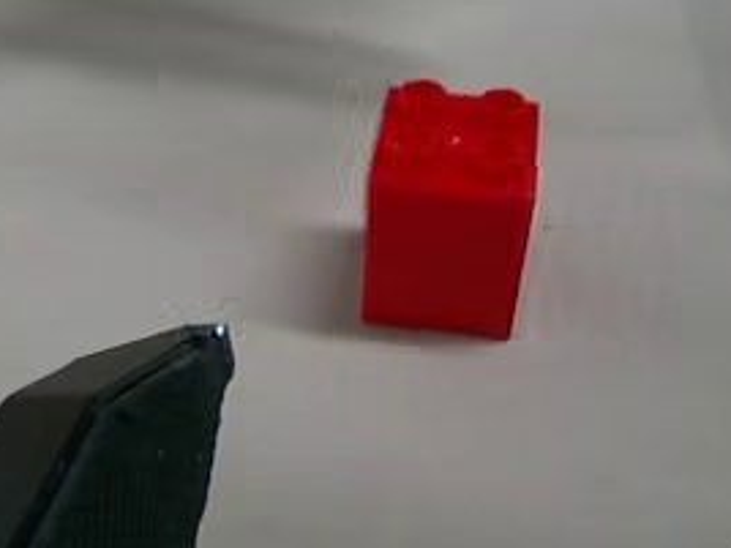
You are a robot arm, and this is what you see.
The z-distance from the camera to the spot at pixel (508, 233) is 19.6 cm.
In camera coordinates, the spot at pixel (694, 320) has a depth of 22.1 cm.
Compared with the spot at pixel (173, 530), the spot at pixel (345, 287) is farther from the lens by 13.9 cm.
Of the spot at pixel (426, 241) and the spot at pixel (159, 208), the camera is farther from the spot at pixel (159, 208).
